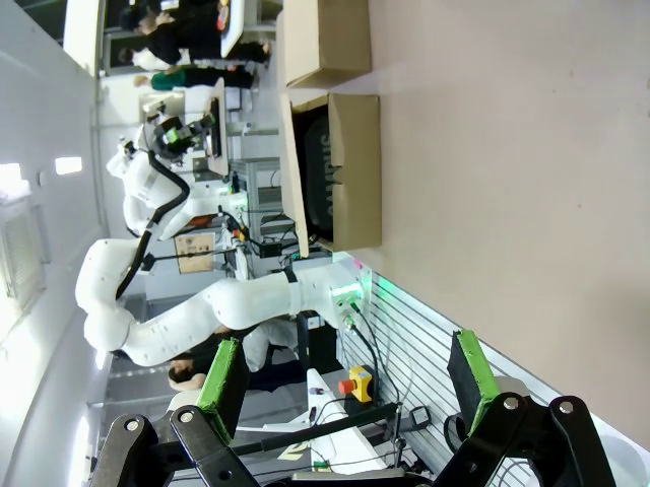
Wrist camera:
Depth of the spot at 55,257 from the viewer? Measure in m.
2.91
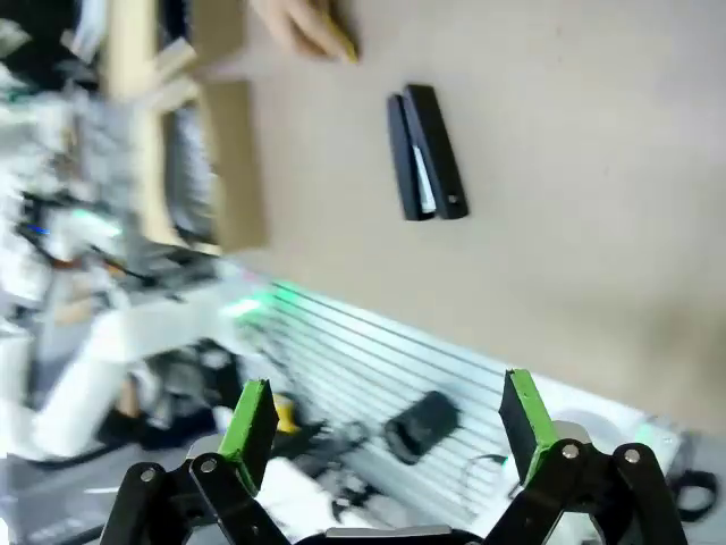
Depth of the stapler at 425,150 from the viewer? Measure in m.
0.33
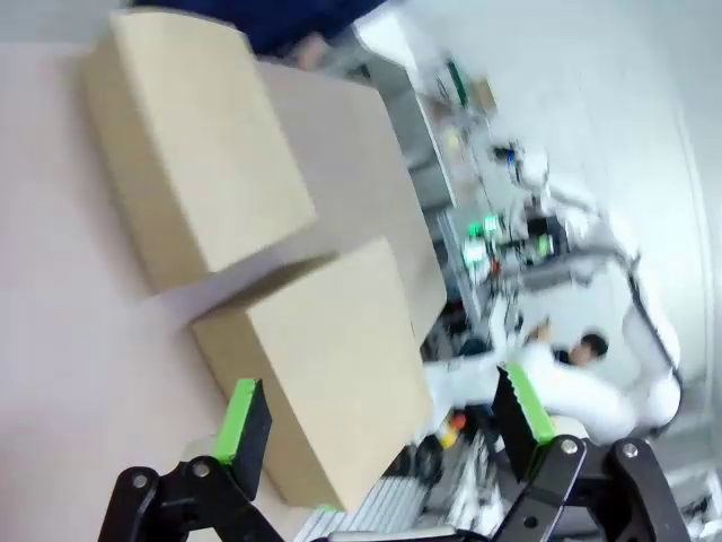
Depth of the box at 328,373 from the viewer? Measure in m.
0.41
